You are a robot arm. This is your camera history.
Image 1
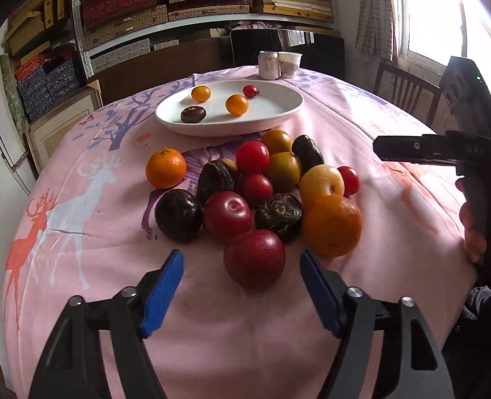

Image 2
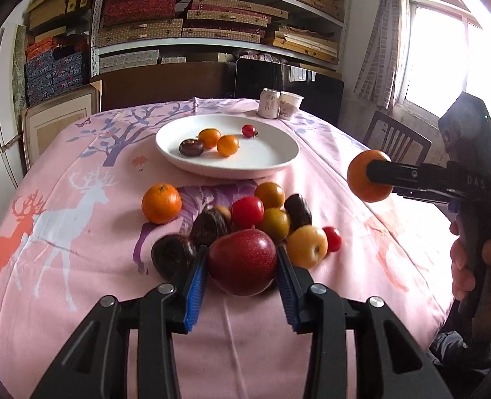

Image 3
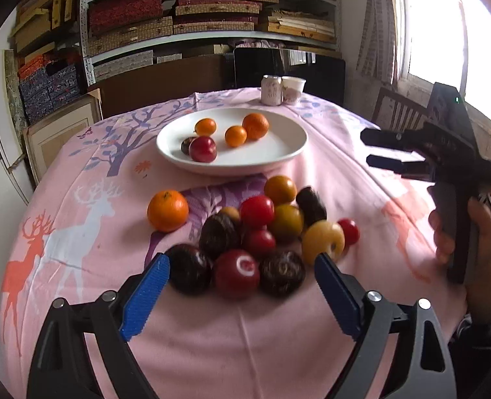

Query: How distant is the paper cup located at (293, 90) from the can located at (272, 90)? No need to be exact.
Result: 7cm
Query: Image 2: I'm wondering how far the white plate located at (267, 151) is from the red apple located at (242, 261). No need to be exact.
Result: 31cm
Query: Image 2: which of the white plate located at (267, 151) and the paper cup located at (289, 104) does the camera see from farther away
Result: The paper cup
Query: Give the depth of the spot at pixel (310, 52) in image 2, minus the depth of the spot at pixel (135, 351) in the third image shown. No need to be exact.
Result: 106cm
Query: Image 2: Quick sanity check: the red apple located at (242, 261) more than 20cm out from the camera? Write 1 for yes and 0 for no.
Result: 0
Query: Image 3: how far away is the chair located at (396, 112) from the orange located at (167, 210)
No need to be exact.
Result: 107cm
